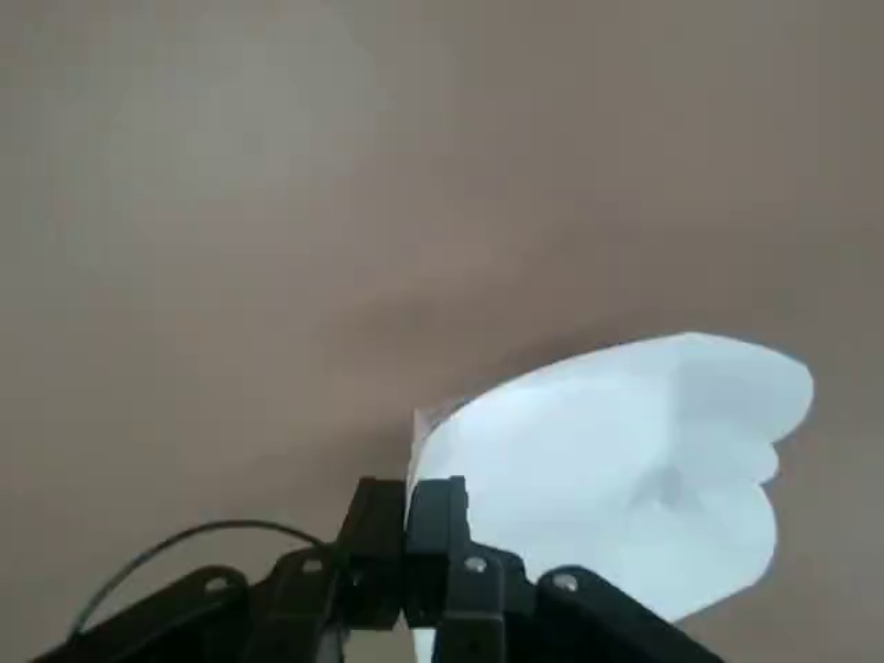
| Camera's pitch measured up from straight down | 15° |
